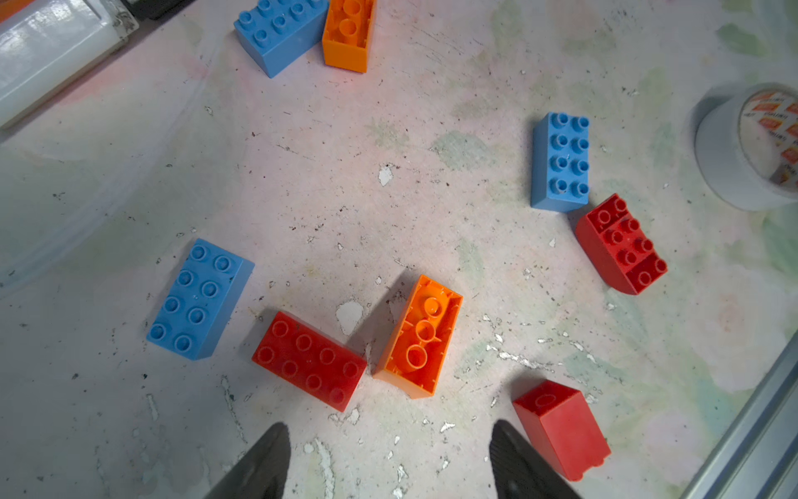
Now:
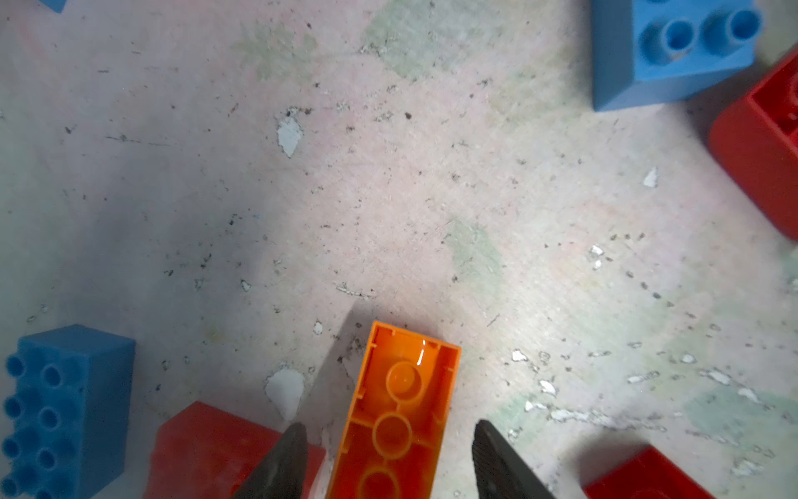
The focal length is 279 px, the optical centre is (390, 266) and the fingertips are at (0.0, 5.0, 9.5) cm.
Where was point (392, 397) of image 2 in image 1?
[427, 313]
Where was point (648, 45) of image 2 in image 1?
[551, 185]
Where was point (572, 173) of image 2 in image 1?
[519, 231]
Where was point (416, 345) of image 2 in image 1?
[439, 292]
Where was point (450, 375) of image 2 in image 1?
[456, 309]
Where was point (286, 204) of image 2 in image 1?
[375, 209]
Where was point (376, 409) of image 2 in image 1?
[418, 318]
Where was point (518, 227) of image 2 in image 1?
[492, 250]
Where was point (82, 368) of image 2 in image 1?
[238, 265]
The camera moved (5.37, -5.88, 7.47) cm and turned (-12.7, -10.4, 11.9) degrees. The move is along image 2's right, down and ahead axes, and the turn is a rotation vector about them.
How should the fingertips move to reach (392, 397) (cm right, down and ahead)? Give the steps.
In image 1: (427, 313)
Lens distortion: small
Corrected for the turn = (427, 313) rotated by (12.7, 10.4, -11.9) degrees = (482, 237)
Disparity in y = 237 - 397 = -160 px
Pixels from centre = 237 - 266 = -29 px
Depth = (focal length · move down - pixels from centre · move ahead) / disparity = (279 · (-5.88) - (-29) · 7.47) / (-160) = (-1640.52 - (-216.63)) / (-160) = -1423.89 / (-160) = 8.9 cm
Right of the camera ≈ 0.1 cm
Down from the camera ≈ 3.9 cm
Offset = (right, down, depth) - fingertips = (0.1, 3.9, 8.9) - (0.0, 5.0, 9.5) = (0.1, -1.1, -0.6) cm
Would the fingertips close on that exact spot? maybe
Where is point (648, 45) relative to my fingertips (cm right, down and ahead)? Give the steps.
In image 1: (551, 185)
Lens distortion: small, but non-square pixels can throw off triangulation
Estimated depth ≈ 7.9 cm
Right of the camera ≈ 7.3 cm
Down from the camera ≈ -5.9 cm
Offset = (right, down, depth) - fingertips = (7.3, -5.9, 7.9) - (0.0, 5.0, 9.5) = (7.3, -10.9, -1.6) cm
Would the fingertips close on that exact spot? no
